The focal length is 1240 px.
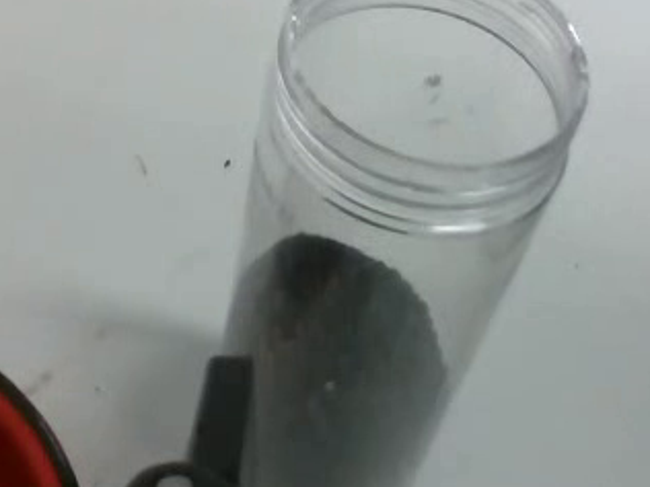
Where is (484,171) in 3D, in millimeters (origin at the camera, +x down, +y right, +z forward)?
(-13, 30, 230)

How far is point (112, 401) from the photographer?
38.8 cm

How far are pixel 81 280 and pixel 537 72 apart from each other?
20.5 cm

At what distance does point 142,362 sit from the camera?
0.40 meters

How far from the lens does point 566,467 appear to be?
39.7 centimetres

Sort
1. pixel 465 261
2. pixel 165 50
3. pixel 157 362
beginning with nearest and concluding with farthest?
1. pixel 465 261
2. pixel 157 362
3. pixel 165 50

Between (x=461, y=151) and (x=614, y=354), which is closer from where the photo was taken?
(x=461, y=151)

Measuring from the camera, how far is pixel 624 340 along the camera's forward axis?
42.9cm

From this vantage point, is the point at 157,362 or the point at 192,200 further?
the point at 192,200

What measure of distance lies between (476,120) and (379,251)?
0.04 meters

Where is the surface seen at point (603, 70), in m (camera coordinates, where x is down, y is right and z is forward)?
(-0.070, 0.113, 0.506)

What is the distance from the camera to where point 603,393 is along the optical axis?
415mm

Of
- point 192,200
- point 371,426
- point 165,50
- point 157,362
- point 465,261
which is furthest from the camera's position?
point 165,50

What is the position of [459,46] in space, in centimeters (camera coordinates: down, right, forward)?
(-4.1, 2.8, 26.1)

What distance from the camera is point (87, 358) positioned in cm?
39.5

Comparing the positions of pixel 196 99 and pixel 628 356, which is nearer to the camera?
pixel 628 356

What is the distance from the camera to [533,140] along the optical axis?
25.3 cm

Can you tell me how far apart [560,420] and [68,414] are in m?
0.16

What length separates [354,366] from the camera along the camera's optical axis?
27.9 cm

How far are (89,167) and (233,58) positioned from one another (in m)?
0.08

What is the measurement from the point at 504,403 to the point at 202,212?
12.3cm

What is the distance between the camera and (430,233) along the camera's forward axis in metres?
0.24

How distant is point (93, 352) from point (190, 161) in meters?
0.09
